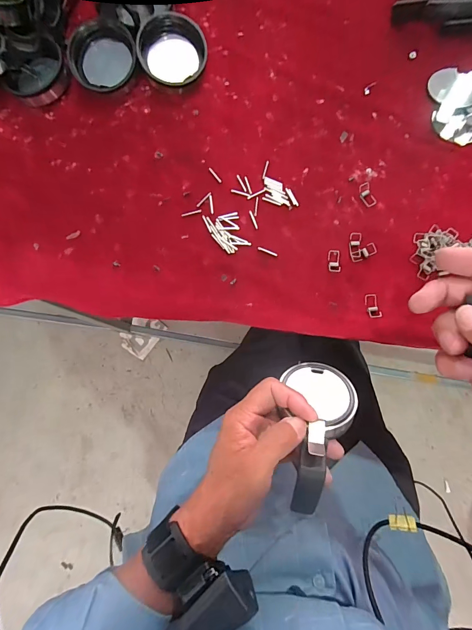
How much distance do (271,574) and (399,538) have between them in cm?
19.5

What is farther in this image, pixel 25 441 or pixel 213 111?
pixel 25 441

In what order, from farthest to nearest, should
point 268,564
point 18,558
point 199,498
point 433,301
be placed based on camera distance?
point 18,558 > point 268,564 > point 199,498 > point 433,301

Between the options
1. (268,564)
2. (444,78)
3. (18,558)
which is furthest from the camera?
(18,558)

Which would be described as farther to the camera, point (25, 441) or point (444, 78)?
point (25, 441)

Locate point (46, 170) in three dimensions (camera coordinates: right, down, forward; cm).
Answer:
(-20.2, -15.4, 35.6)

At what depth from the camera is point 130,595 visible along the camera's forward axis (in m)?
0.264

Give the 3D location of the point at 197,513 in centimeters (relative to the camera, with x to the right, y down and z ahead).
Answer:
(-3.0, 15.7, 26.5)

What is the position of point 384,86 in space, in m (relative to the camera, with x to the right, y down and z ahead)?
(0.162, -0.249, 0.364)

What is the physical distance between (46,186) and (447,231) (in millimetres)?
410

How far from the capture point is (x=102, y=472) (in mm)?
1009

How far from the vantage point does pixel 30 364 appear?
3.552 feet

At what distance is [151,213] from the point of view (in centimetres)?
34.2

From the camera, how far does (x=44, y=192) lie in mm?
350

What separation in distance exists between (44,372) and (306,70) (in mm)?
1086

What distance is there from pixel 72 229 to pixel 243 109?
22.2cm

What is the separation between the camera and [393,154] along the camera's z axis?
347mm

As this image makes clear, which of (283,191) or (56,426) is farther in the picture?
(56,426)

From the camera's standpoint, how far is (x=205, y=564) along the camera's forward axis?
0.878ft

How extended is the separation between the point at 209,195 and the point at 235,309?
0.404 feet

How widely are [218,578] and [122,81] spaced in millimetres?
486

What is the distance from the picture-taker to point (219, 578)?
25.5 cm

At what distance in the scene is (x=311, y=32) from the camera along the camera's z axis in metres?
0.383
